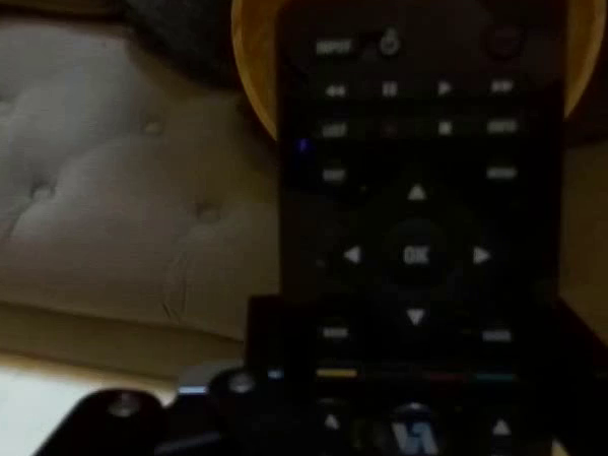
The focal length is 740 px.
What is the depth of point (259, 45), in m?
0.620
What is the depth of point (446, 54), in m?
0.145
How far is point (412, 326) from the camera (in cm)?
15.0
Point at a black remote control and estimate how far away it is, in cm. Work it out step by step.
Location: (418, 72)
Edge pixels: (280, 243), (558, 243)
Size in the image = 558 - 280 = 278 px
Actual size: about 5.5 cm
Distance = focal length * actual size / size in the image = 740 * 5.5 / 278 = 14.6 cm
